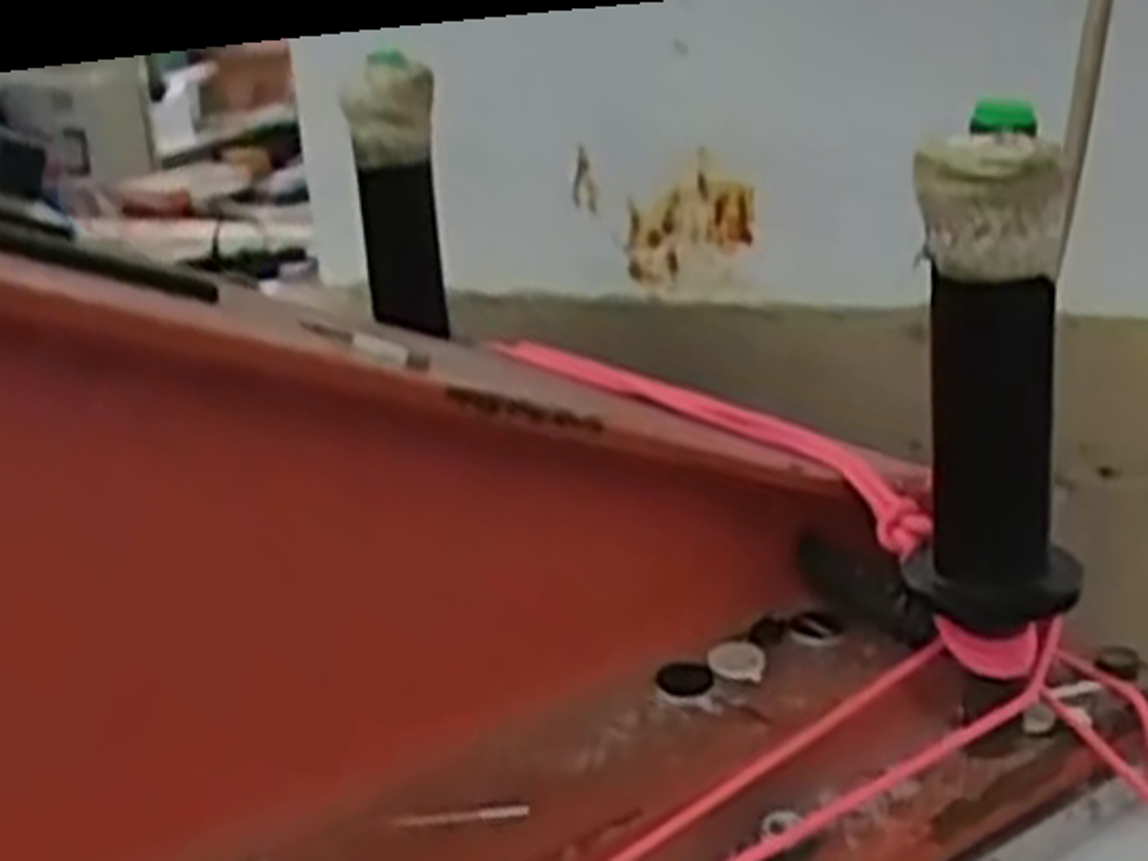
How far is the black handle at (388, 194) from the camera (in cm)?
64.1
